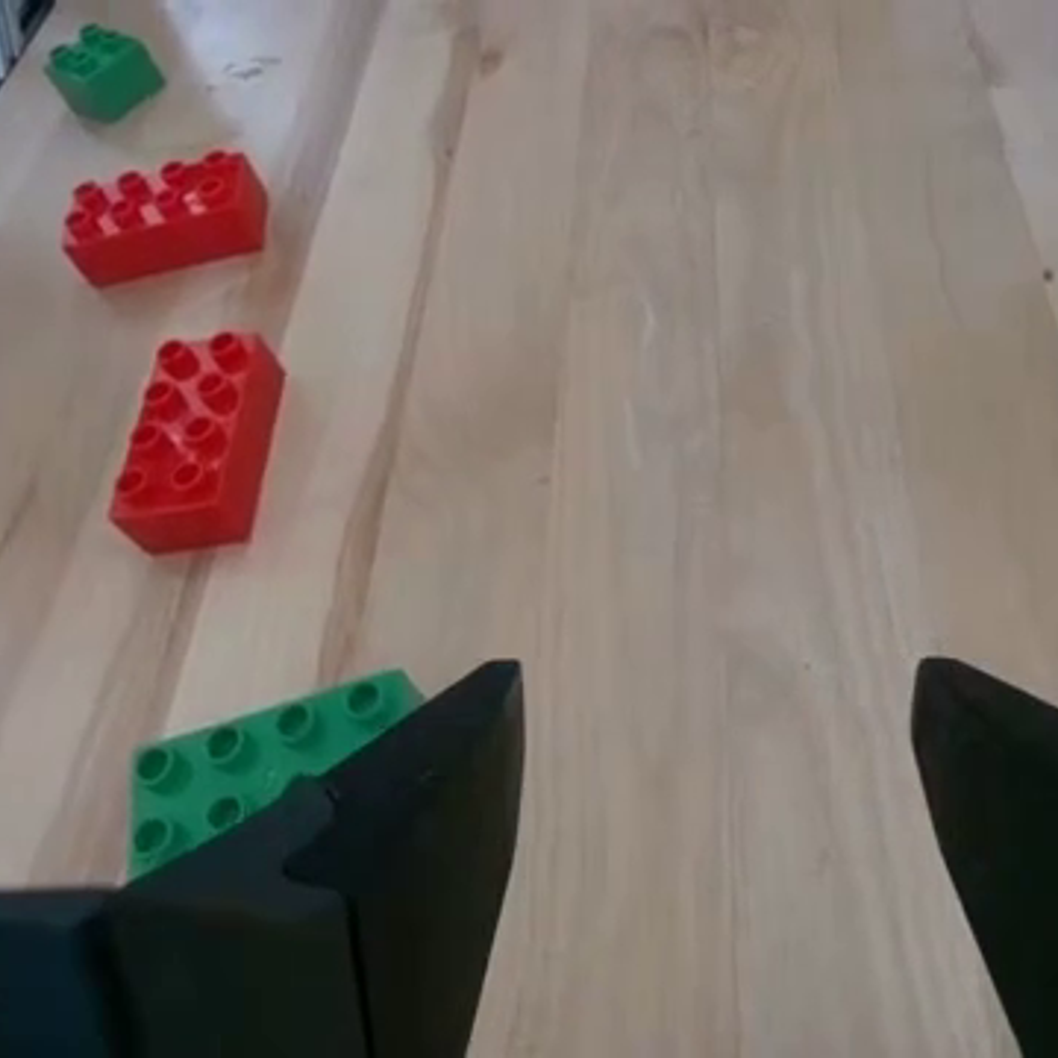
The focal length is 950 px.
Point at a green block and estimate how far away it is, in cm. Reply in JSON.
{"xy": [213, 774], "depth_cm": 20.3}
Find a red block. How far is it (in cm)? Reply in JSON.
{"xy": [186, 498], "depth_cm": 24.9}
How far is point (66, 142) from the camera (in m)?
0.393
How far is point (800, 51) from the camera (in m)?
0.346
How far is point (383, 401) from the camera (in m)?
0.282
